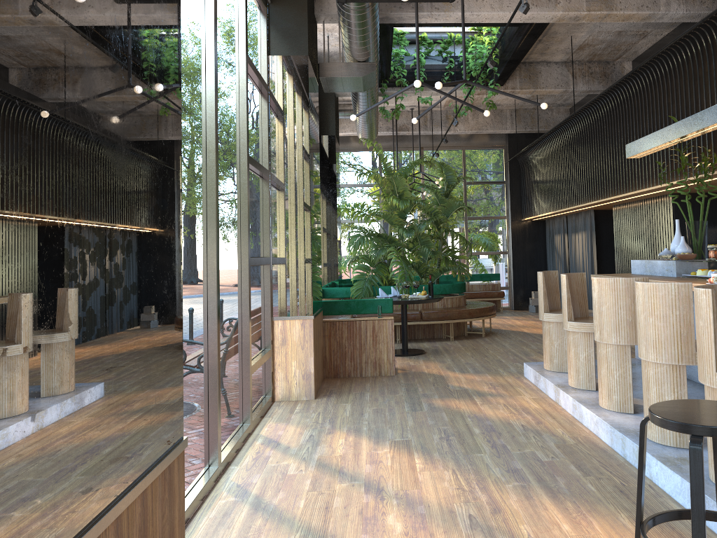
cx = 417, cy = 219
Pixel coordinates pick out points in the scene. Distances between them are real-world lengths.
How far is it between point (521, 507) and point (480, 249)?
439 inches

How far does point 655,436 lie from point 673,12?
5114mm

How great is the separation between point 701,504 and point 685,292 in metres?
1.72

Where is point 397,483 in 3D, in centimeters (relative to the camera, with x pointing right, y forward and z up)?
(-12, 362, -154)

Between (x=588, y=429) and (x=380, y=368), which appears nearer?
(x=588, y=429)

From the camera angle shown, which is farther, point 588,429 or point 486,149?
point 486,149

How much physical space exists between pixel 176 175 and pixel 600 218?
396 inches

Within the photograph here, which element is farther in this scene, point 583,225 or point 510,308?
point 510,308

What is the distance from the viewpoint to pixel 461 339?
31.5 ft

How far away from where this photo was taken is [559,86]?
10.3m

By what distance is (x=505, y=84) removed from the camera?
10220 mm

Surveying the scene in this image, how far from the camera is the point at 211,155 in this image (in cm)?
390

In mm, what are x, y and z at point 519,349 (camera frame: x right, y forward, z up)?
(1382, 8457, -1767)

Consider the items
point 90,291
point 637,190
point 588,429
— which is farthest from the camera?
point 637,190

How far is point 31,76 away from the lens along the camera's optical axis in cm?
112

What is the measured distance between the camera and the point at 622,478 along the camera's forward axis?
3.60m

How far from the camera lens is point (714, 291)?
3355mm

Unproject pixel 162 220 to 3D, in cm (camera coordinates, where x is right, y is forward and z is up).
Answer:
(-74, 179, 0)

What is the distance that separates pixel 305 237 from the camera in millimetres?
5894

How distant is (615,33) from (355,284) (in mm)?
5377

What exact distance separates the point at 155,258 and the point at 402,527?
2.01 m

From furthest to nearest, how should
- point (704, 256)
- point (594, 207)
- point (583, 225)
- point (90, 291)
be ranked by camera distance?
1. point (583, 225)
2. point (594, 207)
3. point (704, 256)
4. point (90, 291)

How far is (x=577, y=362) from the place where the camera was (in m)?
5.29
